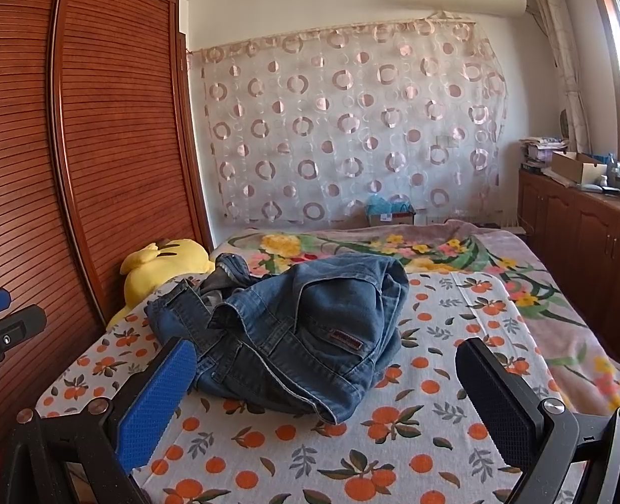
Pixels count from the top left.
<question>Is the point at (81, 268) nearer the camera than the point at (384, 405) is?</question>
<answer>no</answer>
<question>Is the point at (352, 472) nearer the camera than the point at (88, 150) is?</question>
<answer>yes</answer>
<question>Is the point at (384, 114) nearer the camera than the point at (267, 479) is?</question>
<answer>no</answer>
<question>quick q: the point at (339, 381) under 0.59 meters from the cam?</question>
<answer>yes</answer>
